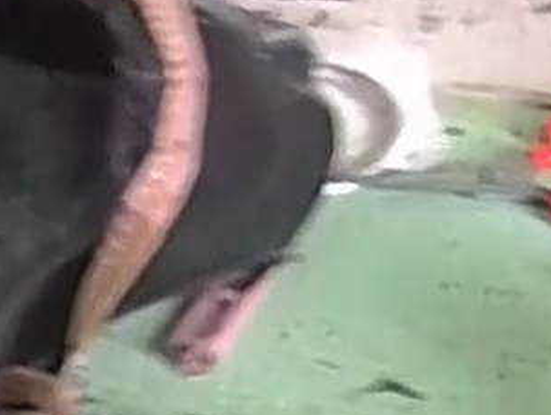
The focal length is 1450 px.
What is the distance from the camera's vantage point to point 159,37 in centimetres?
47.5

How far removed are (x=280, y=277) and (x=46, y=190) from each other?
97 millimetres

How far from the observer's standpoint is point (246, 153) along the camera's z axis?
0.532 meters

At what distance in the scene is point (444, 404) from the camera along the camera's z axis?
1.754 feet

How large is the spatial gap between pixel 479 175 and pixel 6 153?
0.205 metres

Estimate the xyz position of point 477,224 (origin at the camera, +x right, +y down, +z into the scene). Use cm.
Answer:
(8.3, 0.7, 59.8)

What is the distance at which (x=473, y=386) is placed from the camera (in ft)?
1.775

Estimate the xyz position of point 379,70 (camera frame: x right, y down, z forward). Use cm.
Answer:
(4.7, -6.3, 66.8)

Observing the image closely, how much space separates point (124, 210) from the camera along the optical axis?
469 mm

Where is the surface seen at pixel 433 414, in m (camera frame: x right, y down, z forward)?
(0.058, 0.075, 0.530)

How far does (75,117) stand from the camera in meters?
0.561

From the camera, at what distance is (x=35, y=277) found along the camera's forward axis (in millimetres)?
485

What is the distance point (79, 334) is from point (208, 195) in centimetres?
8.7

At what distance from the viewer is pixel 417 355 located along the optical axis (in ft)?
1.802

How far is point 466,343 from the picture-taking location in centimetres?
55.6

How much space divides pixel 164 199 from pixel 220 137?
6.1cm
